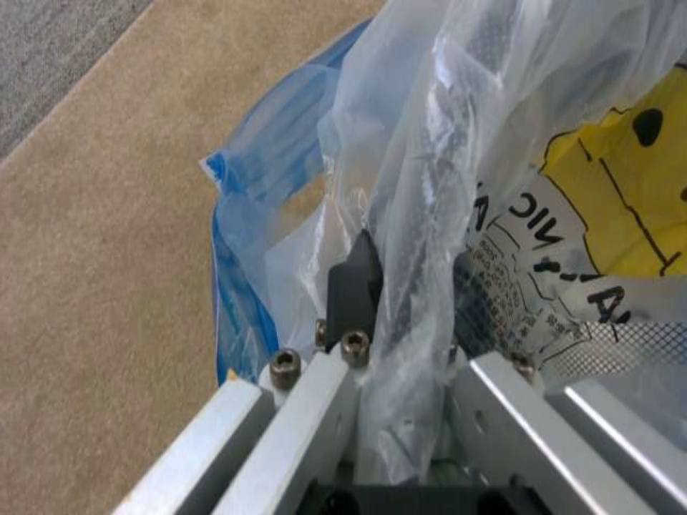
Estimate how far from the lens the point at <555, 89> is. 140 mm
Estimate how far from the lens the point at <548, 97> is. 142 mm
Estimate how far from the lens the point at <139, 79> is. 509 mm
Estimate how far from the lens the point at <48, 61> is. 501 mm
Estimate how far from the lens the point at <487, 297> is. 240 mm
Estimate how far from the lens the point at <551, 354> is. 237 mm
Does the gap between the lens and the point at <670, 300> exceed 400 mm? nope
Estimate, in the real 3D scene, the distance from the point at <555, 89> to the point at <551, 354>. 149 mm
